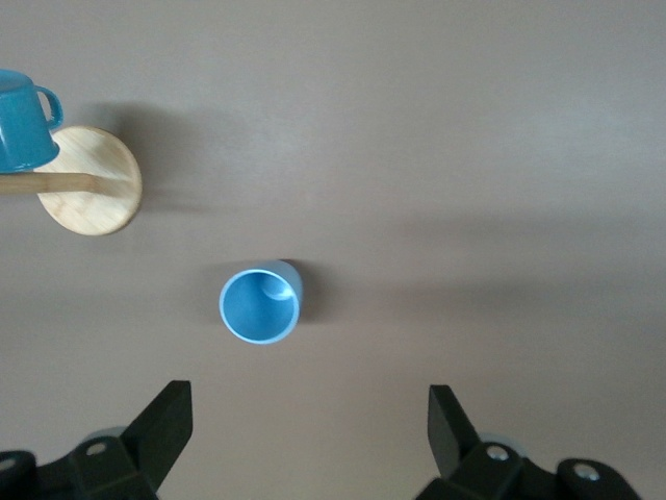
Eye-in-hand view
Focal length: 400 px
Should you shift left or right to be lined up with the blue cup near [28, 148]?
left
how far away is the blue cup near [28, 148] from the camera in this shot
Measure in meters.
roughly 0.361 m
Looking at this wrist-camera photo, should the end effector go up or down to be pointed right at the blue cup near [28, 148]?
up
